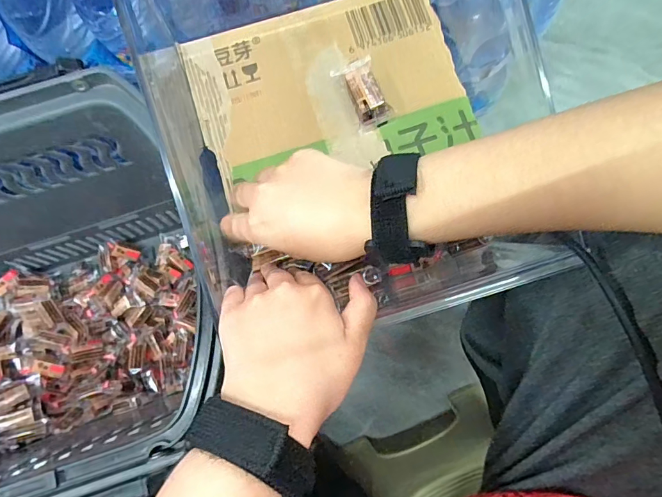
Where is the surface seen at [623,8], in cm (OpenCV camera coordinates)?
(56.6, -46.5, 78.4)

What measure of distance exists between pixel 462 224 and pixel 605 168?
6.3 centimetres

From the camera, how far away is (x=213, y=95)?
1.147 feet

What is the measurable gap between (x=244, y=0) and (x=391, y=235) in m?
0.32

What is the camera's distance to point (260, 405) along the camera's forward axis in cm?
19.1

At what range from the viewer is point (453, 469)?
45.4cm

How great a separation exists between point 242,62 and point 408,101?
0.484 feet

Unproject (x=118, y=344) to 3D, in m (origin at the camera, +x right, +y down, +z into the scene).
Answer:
(-0.314, 0.141, 0.598)

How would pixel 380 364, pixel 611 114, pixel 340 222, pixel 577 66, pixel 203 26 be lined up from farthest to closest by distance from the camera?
pixel 577 66 → pixel 380 364 → pixel 203 26 → pixel 340 222 → pixel 611 114

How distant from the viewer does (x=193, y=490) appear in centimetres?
17.6

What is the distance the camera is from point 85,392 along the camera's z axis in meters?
0.58

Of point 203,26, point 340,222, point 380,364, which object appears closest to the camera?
point 340,222

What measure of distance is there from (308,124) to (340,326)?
0.19 metres

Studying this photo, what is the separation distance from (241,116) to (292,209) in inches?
5.62

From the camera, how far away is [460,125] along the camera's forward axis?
13.02 inches

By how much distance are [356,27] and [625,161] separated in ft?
0.86

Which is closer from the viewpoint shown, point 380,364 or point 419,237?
point 419,237

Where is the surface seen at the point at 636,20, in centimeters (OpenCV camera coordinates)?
(58.7, -43.7, 77.8)

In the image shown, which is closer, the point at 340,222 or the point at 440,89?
the point at 340,222

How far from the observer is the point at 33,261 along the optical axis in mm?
640

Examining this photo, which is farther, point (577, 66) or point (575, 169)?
point (577, 66)

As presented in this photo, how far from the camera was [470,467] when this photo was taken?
443 mm

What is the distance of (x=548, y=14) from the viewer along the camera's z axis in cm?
52.9
